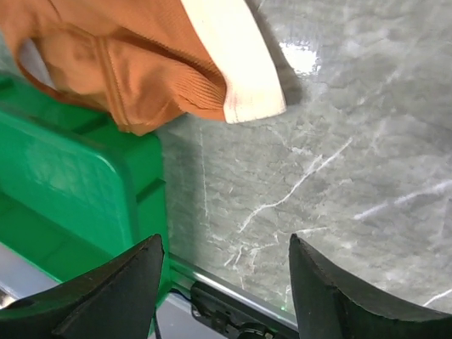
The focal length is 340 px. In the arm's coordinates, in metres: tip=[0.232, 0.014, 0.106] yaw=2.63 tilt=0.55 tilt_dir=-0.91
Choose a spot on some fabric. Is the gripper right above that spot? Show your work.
Fabric: at (147, 61)
Going straight down, the gripper lands at: (304, 148)
Offset right in the image ≈ -0.100 m
Offset up in the image ≈ 0.047 m
Image right, in the arm's axes = (cos(yaw), sin(yaw)) = (cos(2.63), sin(2.63)) = (-0.872, 0.490)
Image up, in the arm's axes = (-sin(yaw), cos(yaw)) = (-0.490, -0.872)
Move = offset right × image right + offset up × image up = -0.100 × (-0.872, 0.490) + 0.047 × (-0.490, -0.872) = (0.064, -0.090) m
Target = tip + move = (0.232, 0.014) + (0.064, -0.090) = (0.296, -0.076) m
Length of the move = √(0.064² + (-0.090)²) = 0.110 m
Lined up (within 0.02 m)? 0.110 ≥ 0.02, so no
